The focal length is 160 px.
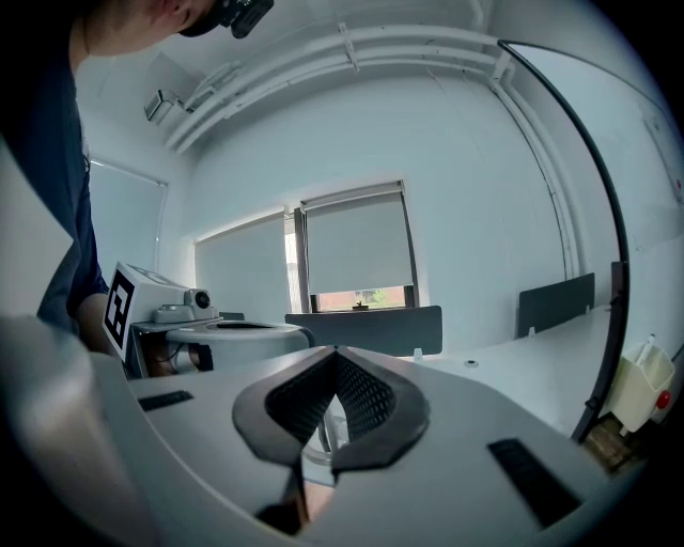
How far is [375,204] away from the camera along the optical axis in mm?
1012

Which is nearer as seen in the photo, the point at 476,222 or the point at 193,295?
the point at 193,295

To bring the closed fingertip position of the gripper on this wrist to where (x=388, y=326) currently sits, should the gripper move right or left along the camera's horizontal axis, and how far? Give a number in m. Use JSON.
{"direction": "right", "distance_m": 0.229}

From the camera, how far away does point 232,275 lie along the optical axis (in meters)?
1.26

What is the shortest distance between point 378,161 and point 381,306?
3.069 ft

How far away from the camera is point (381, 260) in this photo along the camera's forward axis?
1003 mm

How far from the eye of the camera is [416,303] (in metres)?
0.97

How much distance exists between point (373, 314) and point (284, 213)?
95.1 cm

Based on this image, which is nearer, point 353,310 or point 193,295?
point 193,295

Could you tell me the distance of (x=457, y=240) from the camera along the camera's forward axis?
27.94 inches

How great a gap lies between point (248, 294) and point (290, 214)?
2.384ft

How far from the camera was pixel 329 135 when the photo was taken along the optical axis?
3.055 ft

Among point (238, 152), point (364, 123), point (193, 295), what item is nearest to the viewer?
point (193, 295)

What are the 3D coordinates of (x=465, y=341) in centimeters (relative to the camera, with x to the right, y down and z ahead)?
(64.7, 36.8, 67.6)

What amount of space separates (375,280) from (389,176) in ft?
2.19

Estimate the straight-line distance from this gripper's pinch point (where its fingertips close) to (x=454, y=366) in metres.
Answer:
0.74

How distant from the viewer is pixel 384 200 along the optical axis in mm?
998

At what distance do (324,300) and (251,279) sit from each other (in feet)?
2.00

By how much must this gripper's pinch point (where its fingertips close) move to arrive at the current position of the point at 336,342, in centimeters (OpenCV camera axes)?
(-1.6, 31.4, 67.6)

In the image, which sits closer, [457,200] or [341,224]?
[457,200]

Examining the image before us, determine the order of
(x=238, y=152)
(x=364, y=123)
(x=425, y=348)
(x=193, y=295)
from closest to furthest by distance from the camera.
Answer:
(x=193, y=295)
(x=425, y=348)
(x=364, y=123)
(x=238, y=152)

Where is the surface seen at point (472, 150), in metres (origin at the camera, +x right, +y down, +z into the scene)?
(0.806, -0.734, 0.680)

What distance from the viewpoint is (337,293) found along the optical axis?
3.499ft

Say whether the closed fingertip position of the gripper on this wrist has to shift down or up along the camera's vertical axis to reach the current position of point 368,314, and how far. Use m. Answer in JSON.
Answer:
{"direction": "down", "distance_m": 0.155}

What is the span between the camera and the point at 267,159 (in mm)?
1046

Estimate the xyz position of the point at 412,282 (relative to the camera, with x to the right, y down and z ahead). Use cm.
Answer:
(44.6, 7.6, 95.9)

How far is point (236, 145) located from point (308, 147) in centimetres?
87.5
